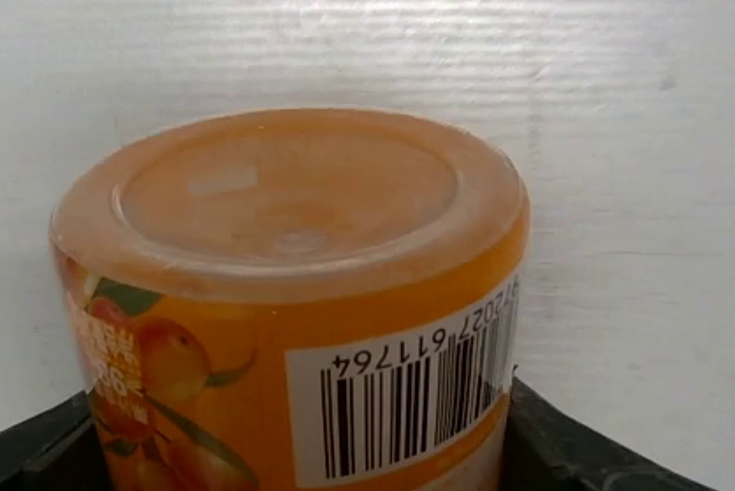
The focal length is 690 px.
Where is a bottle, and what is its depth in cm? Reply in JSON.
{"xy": [292, 285], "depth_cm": 7.5}
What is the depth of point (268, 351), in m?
0.077
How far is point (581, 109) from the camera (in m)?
0.160
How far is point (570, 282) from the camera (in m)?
0.173
